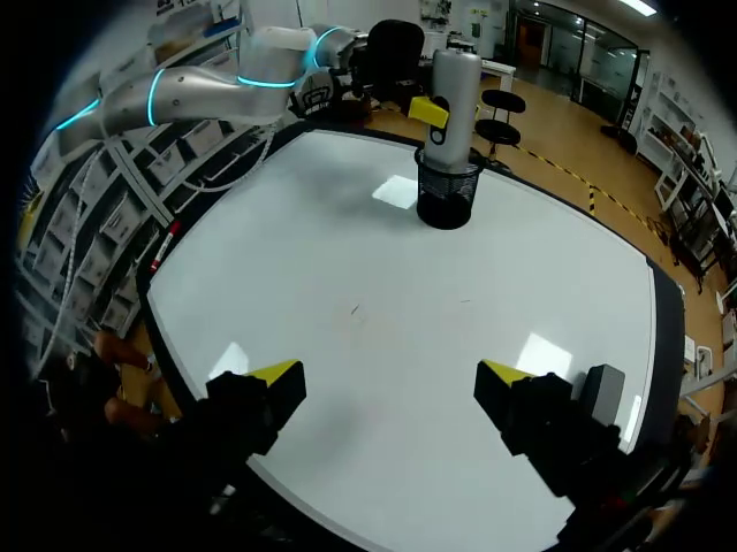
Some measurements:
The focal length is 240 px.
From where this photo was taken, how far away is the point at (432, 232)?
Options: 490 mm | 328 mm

328 mm

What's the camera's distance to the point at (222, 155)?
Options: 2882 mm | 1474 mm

1474 mm

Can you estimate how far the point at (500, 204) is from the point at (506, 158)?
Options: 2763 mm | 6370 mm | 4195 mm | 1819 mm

1819 mm

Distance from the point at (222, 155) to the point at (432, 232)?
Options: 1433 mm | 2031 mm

2031 mm

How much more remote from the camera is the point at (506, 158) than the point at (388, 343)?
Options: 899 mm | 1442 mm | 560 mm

1442 mm

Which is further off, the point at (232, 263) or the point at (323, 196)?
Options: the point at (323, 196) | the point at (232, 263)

the point at (323, 196)

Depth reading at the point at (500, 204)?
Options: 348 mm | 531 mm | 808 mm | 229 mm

348 mm

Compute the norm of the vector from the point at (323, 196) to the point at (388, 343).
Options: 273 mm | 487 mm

273 mm

